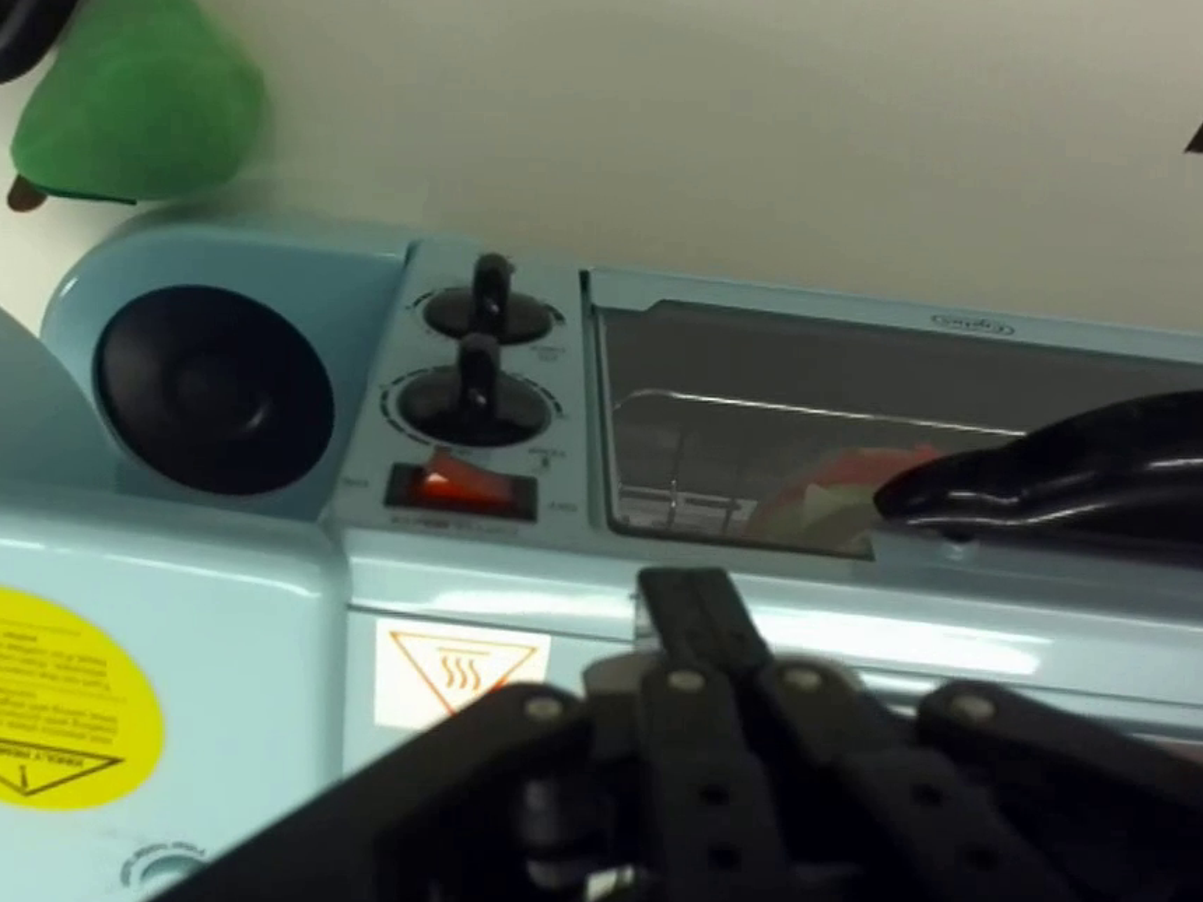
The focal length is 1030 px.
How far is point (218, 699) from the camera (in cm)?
21.3
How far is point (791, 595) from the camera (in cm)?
20.0
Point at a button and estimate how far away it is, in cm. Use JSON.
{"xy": [463, 484], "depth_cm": 21.0}
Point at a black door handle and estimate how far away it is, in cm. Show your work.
Location: (1156, 476)
Edges: (1124, 553), (1138, 397)
Size in the image = √((1138 − 1124)² + (553 − 397)²) = 157 px
True size ≈ 3.2 cm
Distance from the camera = focal length × true size / size in the image = 1030 × 3.2 / 157 = 21.0 cm
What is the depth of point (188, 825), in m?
0.234
